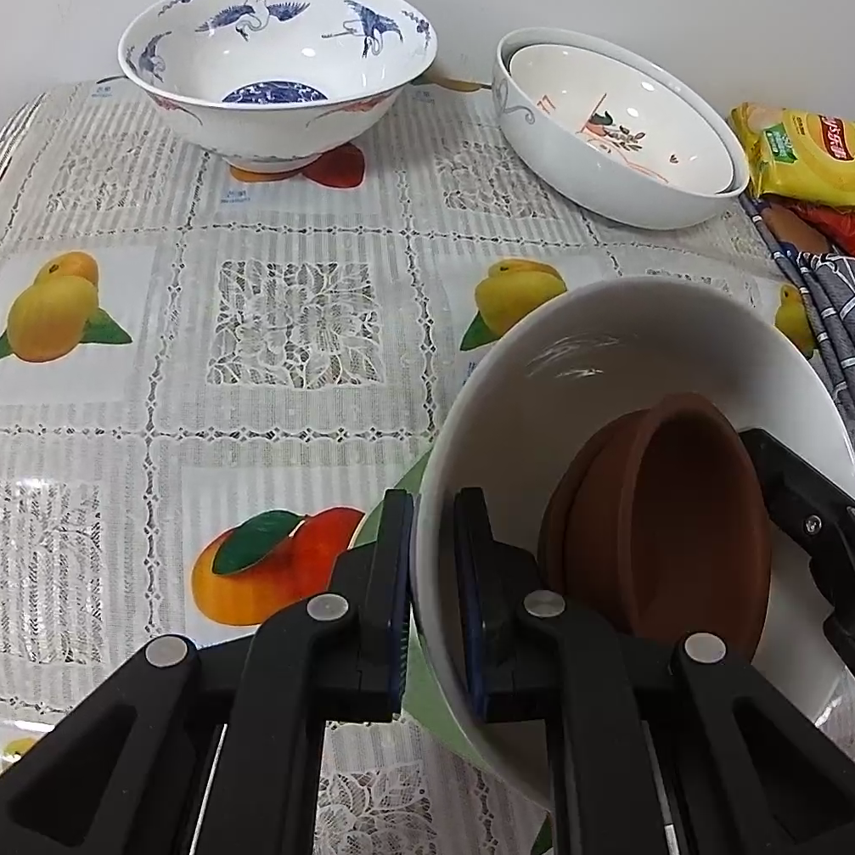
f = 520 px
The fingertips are 8 centimetres off the table.
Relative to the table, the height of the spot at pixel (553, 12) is 8 centimetres.
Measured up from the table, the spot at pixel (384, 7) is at 7 centimetres.
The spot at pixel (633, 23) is 9 centimetres above the table.
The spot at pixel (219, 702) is 13 centimetres above the table.
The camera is 21 centimetres above the table.
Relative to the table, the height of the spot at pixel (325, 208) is 0 centimetres.
